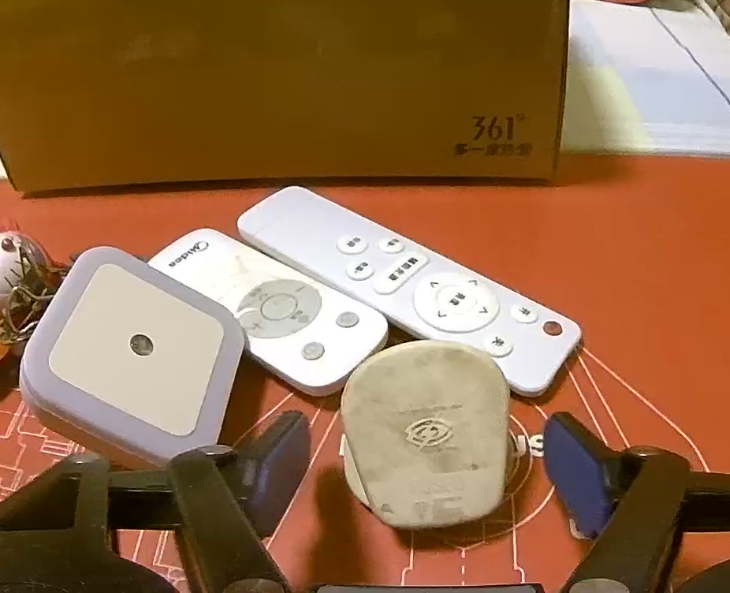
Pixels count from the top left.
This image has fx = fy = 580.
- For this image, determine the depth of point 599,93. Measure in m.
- 0.355 meters
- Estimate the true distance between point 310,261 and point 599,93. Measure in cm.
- 24.8 centimeters
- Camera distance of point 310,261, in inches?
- 9.0 inches
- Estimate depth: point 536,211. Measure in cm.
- 26.8 centimeters
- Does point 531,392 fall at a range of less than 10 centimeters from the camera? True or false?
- false
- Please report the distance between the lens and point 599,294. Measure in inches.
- 8.8 inches
